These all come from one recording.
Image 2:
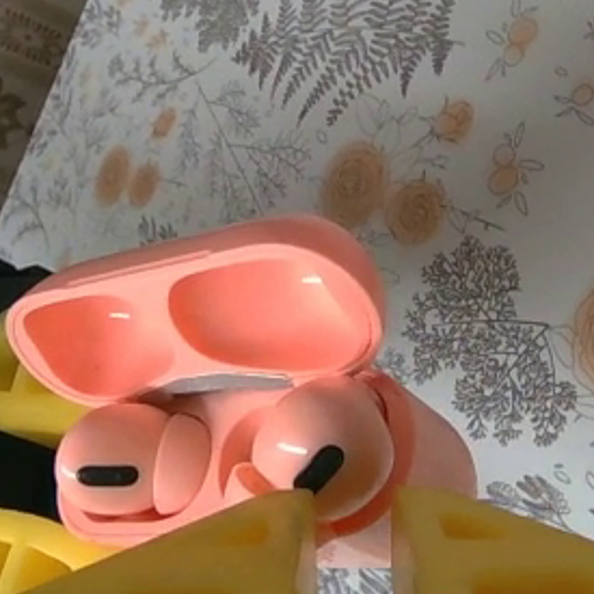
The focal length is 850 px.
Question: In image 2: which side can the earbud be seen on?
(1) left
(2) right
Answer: 1

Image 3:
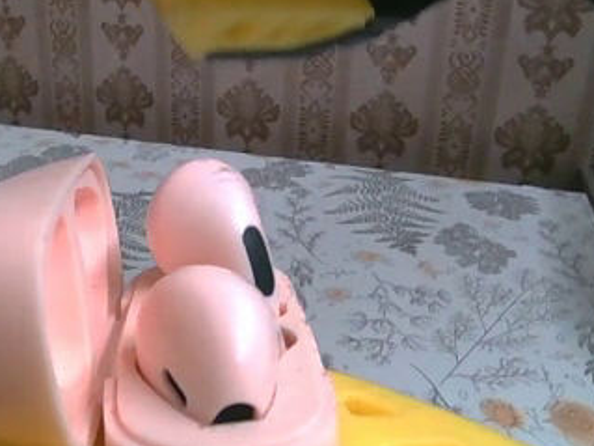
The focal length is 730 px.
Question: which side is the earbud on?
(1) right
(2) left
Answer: 2

